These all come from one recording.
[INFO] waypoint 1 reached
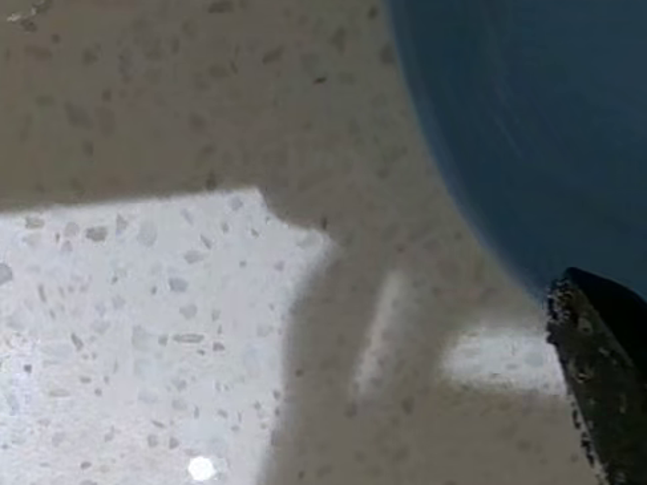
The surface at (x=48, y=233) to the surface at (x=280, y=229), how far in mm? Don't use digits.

Forty-one millimetres.

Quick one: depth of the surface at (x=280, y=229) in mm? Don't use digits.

One hundred fifty-six millimetres.

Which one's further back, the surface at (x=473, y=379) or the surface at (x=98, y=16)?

The surface at (x=473, y=379).

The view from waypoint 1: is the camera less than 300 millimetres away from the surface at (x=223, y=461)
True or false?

True.

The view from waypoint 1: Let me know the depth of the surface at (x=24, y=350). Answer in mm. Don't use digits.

One hundred fifty millimetres.

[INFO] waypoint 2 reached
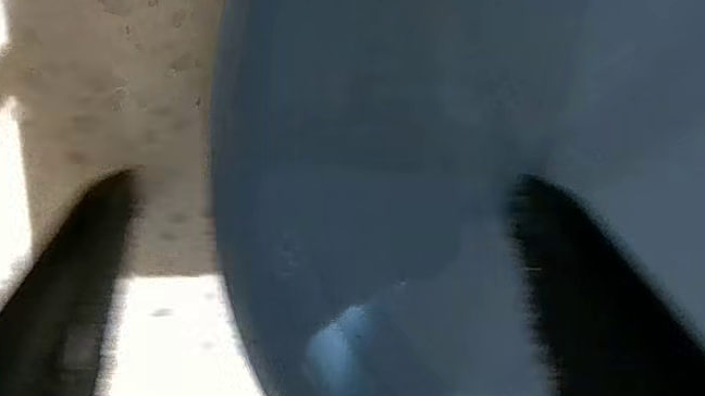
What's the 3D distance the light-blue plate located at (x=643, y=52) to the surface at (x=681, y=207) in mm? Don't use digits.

Thirty-one millimetres.

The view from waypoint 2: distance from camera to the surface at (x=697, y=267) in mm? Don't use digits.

One hundred forty-three millimetres.

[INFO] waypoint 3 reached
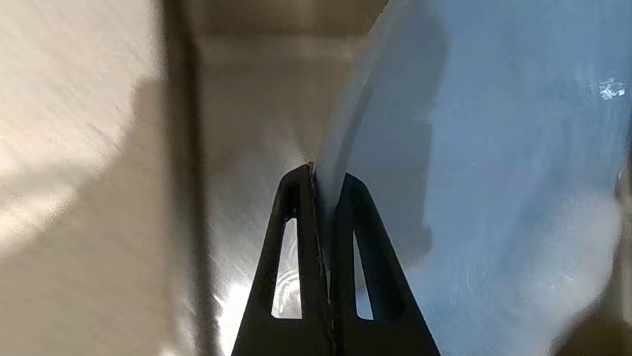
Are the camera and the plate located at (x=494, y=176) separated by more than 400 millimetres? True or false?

False.

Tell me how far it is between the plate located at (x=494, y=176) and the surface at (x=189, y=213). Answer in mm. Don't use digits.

One hundred thirty-two millimetres.

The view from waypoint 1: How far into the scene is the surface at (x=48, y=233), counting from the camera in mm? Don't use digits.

One hundred forty-two millimetres.

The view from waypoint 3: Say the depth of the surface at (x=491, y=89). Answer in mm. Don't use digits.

One hundred fifty-eight millimetres.

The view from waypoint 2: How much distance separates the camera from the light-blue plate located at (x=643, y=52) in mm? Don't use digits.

One hundred twenty-nine millimetres.

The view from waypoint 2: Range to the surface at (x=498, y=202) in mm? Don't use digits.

One hundred thirty-nine millimetres.

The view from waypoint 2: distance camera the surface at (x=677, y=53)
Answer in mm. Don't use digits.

One hundred twenty-nine millimetres.

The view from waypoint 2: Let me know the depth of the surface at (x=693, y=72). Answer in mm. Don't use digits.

One hundred thirty-one millimetres.

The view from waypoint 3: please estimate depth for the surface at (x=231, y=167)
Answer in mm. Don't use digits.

Two hundred twenty-four millimetres.

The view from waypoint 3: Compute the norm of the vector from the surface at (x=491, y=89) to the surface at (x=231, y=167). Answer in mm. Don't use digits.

One hundred twenty-three millimetres.

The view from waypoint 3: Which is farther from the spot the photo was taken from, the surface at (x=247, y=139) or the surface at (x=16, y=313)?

The surface at (x=247, y=139).

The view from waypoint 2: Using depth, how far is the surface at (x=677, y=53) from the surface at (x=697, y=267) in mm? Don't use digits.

Forty-two millimetres.

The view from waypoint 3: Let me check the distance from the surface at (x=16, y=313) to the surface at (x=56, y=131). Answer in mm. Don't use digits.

Eighty-one millimetres.

